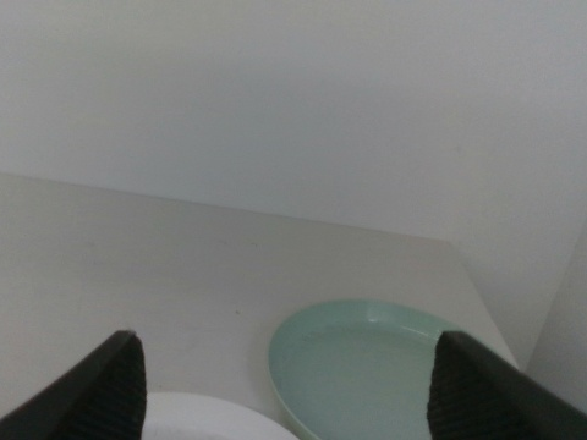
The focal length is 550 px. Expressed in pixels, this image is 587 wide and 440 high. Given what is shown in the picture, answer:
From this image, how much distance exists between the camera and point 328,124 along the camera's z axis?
61.9cm

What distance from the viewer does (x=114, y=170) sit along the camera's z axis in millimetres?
645

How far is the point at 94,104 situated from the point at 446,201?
419 mm

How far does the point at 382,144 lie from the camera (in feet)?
2.063

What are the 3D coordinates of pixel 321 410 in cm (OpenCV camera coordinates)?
(1.8, 12.6, 36.8)

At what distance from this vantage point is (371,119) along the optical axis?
618 mm

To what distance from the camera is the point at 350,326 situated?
18.34 inches

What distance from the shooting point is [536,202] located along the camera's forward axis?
654 mm

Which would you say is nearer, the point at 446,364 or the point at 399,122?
the point at 446,364

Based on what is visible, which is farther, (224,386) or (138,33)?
(138,33)

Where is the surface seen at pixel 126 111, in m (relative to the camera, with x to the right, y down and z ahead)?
(-0.190, -0.123, 0.618)

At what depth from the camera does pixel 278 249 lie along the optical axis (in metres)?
0.574

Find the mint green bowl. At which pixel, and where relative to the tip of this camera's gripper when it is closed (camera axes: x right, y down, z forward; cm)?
(379, 366), offset (6.6, 7.8, 30.5)

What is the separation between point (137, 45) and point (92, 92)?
7.6 centimetres

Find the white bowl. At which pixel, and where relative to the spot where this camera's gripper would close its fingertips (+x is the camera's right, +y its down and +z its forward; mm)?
(208, 421), offset (-49, 86, 204)

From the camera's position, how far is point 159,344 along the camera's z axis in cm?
40.0

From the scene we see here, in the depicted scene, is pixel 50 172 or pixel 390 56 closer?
pixel 390 56

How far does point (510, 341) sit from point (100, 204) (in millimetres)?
531

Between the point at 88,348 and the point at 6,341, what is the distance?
0.056 meters
